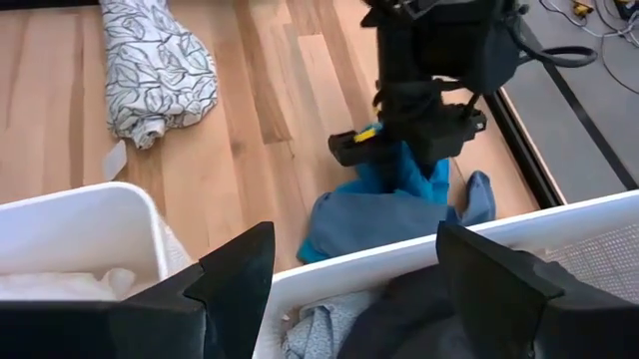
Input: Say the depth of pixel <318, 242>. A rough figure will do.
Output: 360 mm
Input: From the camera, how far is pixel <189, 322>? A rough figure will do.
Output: 52 mm
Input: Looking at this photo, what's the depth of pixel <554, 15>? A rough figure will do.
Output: 2036 mm
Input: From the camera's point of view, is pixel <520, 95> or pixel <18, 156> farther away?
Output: pixel <520, 95>
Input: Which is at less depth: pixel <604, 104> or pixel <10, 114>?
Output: pixel <10, 114>
